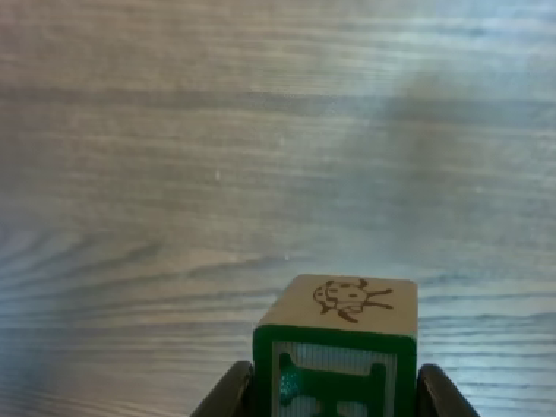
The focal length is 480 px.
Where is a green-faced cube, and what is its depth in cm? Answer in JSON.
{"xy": [334, 343], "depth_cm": 8.5}
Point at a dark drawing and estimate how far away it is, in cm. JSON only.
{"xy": [344, 297], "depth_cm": 10.0}
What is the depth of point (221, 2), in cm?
24.7
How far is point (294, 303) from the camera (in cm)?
9.7
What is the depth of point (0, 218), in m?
0.31
